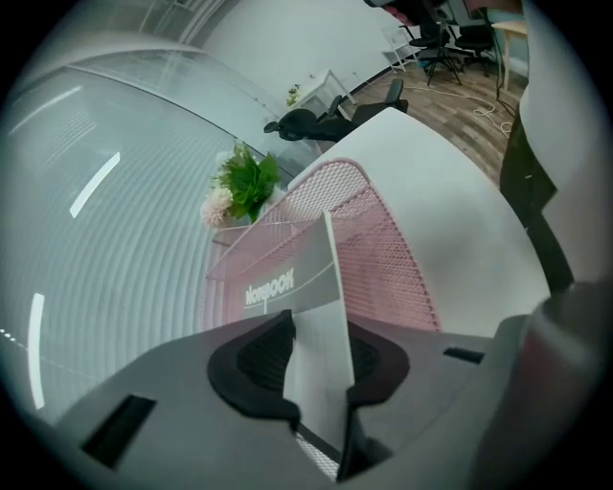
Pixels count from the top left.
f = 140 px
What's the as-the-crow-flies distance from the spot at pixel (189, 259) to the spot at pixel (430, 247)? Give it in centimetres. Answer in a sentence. A straight line from the spot at pixel (189, 259) to the spot at pixel (430, 247) would be 54.2 centimetres long.
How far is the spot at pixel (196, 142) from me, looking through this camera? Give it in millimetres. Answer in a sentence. Measured from the camera, the spot at pixel (196, 142) is 412 millimetres away.
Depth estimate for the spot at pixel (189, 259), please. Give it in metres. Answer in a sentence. The z-distance from the camera to the spot at pixel (189, 259) is 0.284 metres.
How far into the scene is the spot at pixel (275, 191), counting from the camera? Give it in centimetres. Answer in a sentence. The distance between the lens and the spot at pixel (275, 191) is 34.0 centimetres.
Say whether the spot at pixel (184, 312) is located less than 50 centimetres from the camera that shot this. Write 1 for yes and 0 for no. 1
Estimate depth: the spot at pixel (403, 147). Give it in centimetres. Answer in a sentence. Relative to the camera, the spot at pixel (403, 147) sits at a depth of 33.7 centimetres.
